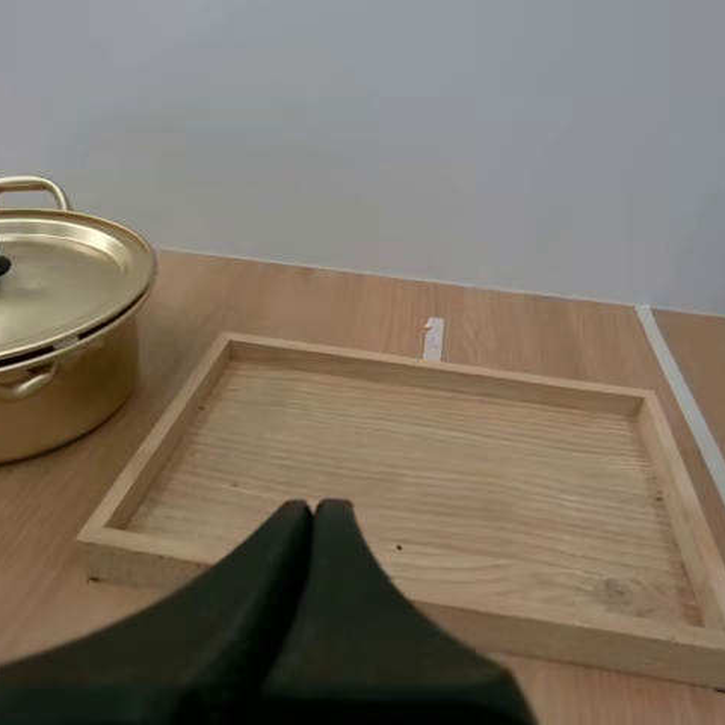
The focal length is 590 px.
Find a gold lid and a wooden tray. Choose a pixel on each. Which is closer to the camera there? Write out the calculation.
Gold lid: pixel (82, 268), depth ~ 31.4 cm
Wooden tray: pixel (527, 506), depth ~ 27.9 cm
Depths: 27.9 < 31.4
Answer: wooden tray
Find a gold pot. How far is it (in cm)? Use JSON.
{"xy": [18, 302], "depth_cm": 27.5}
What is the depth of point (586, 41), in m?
0.370
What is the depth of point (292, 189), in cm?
45.3
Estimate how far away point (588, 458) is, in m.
0.308
